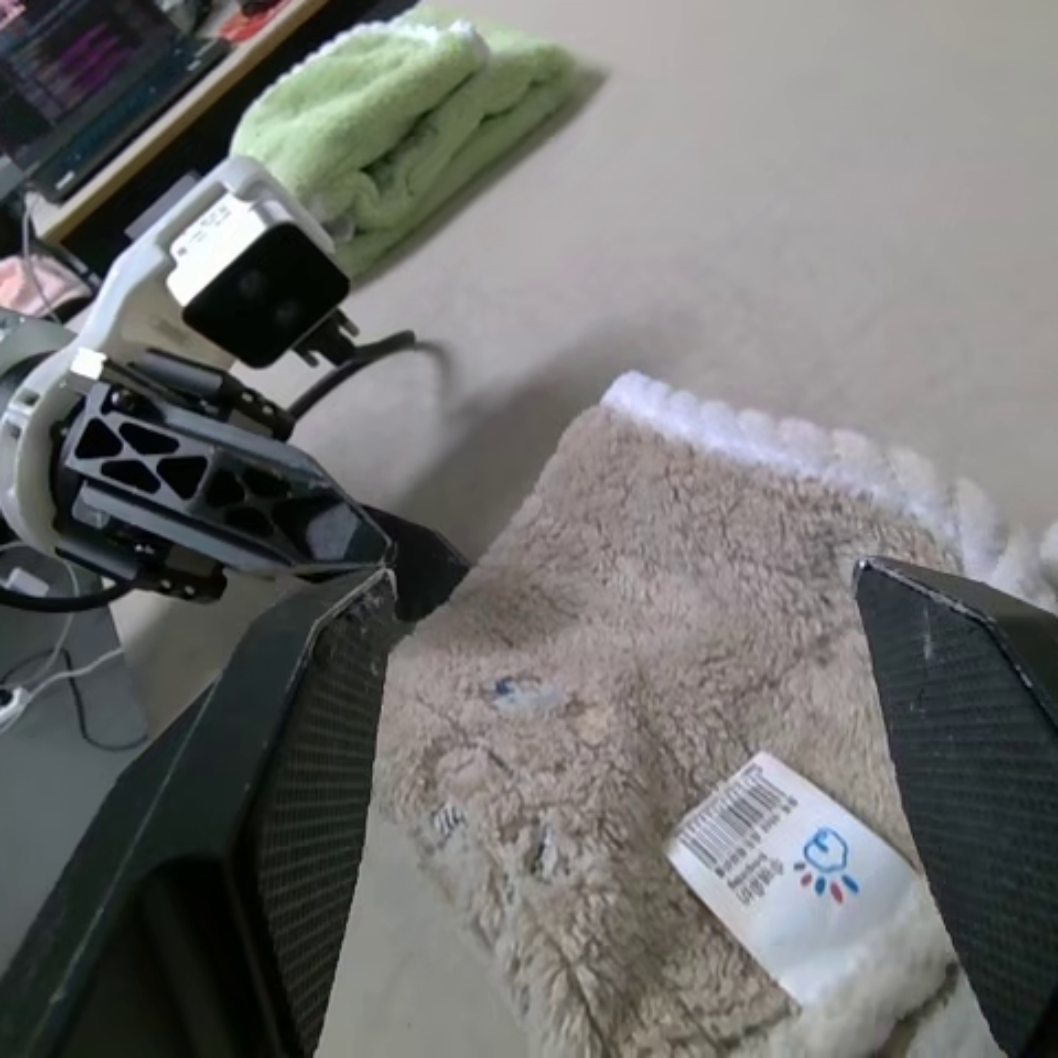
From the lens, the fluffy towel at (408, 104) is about 38.5 cm away.
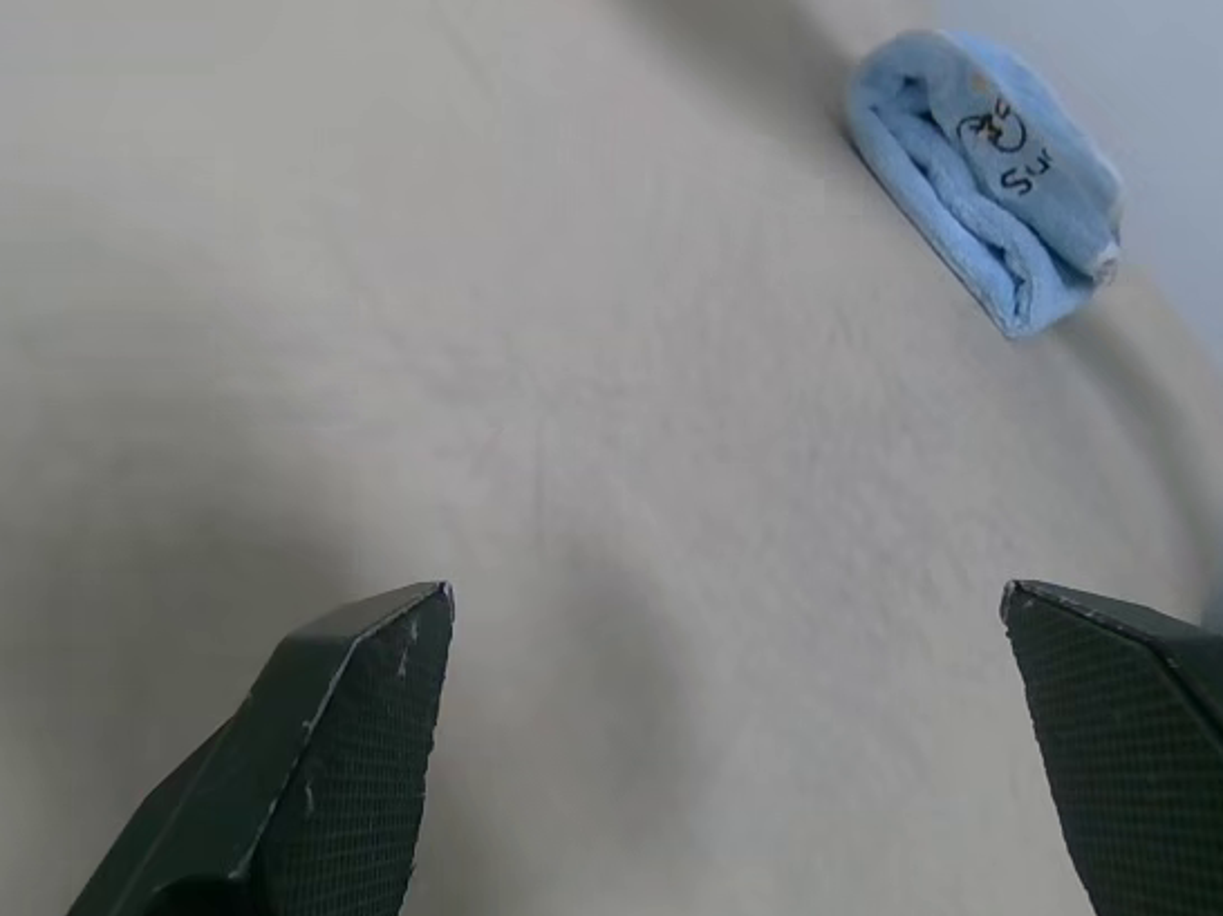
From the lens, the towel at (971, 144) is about 37.7 cm away.
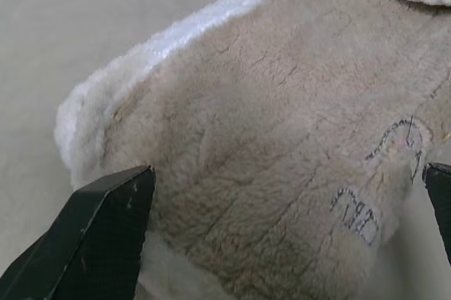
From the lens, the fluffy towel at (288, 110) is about 12.3 cm away.
